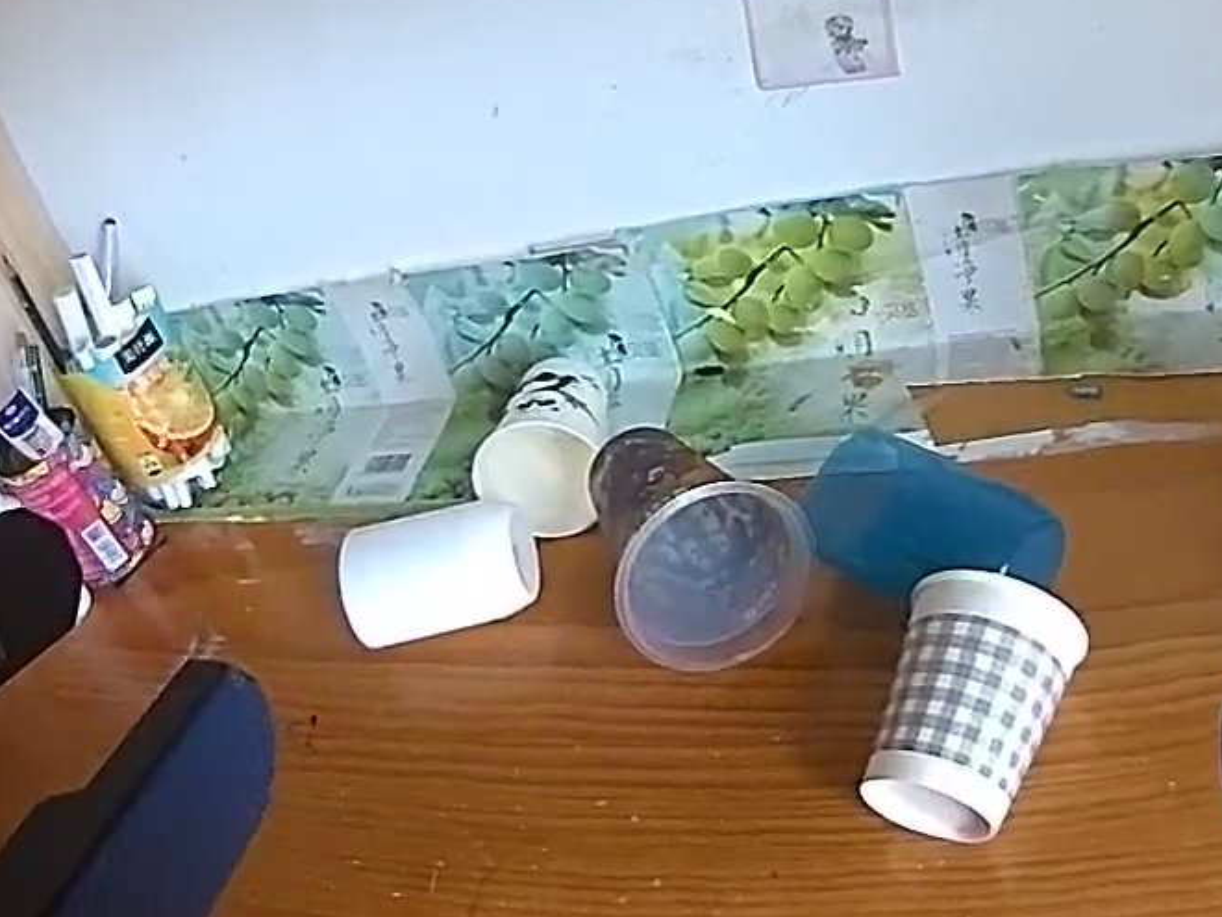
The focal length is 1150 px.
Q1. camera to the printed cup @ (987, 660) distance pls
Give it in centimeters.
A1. around 39.0 centimeters

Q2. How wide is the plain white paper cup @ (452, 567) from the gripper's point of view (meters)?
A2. around 0.058 meters

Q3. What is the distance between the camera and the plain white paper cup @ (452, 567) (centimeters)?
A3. around 52.5 centimeters

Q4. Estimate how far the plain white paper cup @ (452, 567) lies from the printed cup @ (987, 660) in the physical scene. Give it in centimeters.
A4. around 26.4 centimeters

